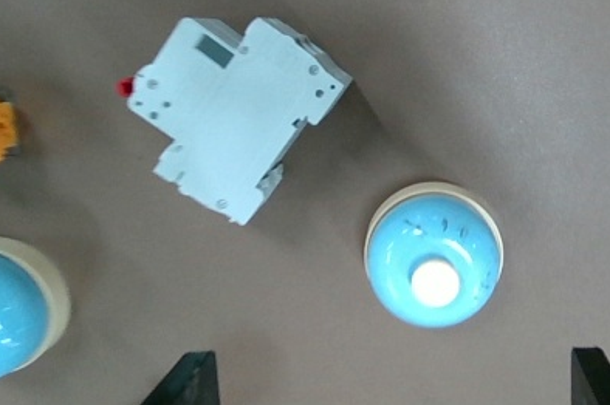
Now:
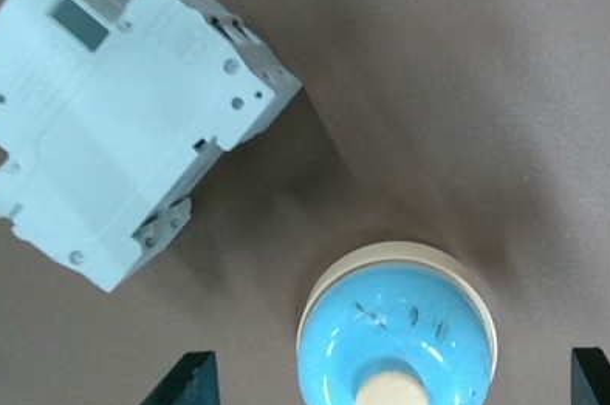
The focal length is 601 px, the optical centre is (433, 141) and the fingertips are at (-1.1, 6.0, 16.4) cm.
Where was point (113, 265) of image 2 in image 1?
[245, 206]
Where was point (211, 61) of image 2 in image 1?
[300, 67]
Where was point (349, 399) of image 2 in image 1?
[406, 283]
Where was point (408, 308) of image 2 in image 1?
[440, 220]
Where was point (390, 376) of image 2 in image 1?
[433, 263]
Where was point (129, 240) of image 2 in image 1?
[254, 189]
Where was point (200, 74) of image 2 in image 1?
[294, 77]
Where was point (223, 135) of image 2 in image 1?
[312, 115]
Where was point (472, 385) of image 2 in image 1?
[488, 268]
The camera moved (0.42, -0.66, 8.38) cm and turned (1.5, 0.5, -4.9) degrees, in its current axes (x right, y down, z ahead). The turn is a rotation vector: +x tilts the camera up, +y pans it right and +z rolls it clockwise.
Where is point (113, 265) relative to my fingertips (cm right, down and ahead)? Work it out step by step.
Same point in image 1: (245, 206)
Lens distortion: small
Without the rotation = (245, 206) rotated by (-1.5, -0.5, 4.9) degrees = (233, 206)
Disparity in x = 233 - 113 = 120 px
Pixels from centre = 233 - 433 = -200 px
Depth = (focal length * move right - pixels from centre * move ahead) / disparity = (601 * 0.42 - (-200) * 8.38) / 120 = (252.42 - (-1676)) / 120 = 1928.42 / 120 = 16.1 cm
Right of the camera = (x - centre x) * depth / focal length = (113 - 433) * 16.1 / 601 = -8.6 cm
Down from the camera = (y - centre y) * depth / focal length = (265 - 141) * 16.1 / 601 = 3.3 cm
From the fingertips = (right, down, depth) - fingertips = (-8.6, 3.3, 16.1) - (-1.1, 6.0, 16.4) = (-7.5, -2.7, -0.3) cm
Between the fingers? no
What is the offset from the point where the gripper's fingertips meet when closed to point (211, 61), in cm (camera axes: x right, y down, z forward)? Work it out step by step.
Same point in image 1: (300, 67)
Lens distortion: small
Without the rotation = (300, 67) rotated by (-1.5, -0.5, 4.9) degrees = (301, 71)
Disparity in x = 301 - 211 = 90 px
Pixels from centre = 301 - 433 = -132 px
Depth = (focal length * move right - pixels from centre * move ahead) / disparity = (601 * 0.42 - (-132) * 8.38) / 90 = (252.42 - (-1106.16)) / 90 = 1358.58 / 90 = 15.1 cm
Right of the camera = (x - centre x) * depth / focal length = (211 - 433) * 15.1 / 601 = -5.6 cm
Down from the camera = (y - centre y) * depth / focal length = (61 - 141) * 15.1 / 601 = -2.0 cm
From the fingertips = (right, down, depth) - fingertips = (-5.6, -2.0, 15.1) - (-1.1, 6.0, 16.4) = (-4.5, -8.0, -1.3) cm
Between the fingers? no
